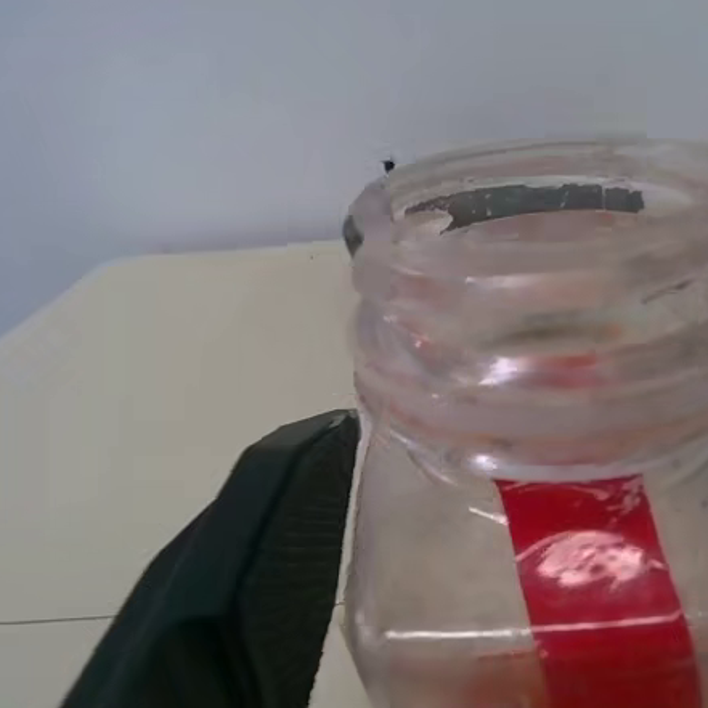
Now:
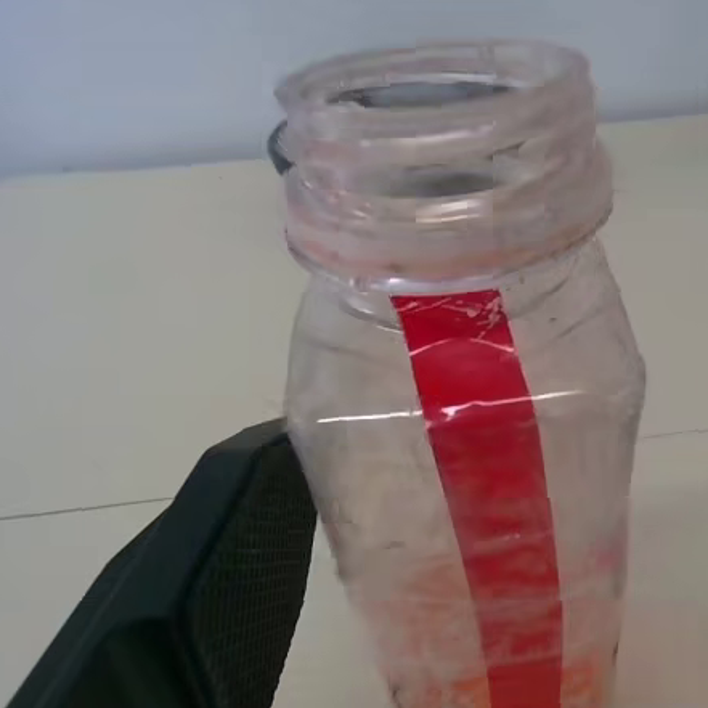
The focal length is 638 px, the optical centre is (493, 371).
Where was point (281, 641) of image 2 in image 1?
on the gripper
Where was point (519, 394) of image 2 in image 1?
moved
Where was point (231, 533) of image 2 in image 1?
on the gripper
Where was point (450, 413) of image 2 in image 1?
moved
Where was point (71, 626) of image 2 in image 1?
on the gripper
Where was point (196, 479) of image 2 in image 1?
on the gripper
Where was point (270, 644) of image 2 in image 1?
on the gripper
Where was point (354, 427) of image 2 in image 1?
moved
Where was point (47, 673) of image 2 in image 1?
on the gripper
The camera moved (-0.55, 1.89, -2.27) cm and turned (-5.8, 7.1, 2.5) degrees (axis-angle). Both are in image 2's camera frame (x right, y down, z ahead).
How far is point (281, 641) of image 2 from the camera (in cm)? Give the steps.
Match in image 1: it moves with the camera, so can't triangulate
Depth ≈ 7.5 cm
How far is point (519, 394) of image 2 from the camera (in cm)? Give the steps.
Match in image 1: it moved, so can't triangulate
Depth ≈ 8.0 cm
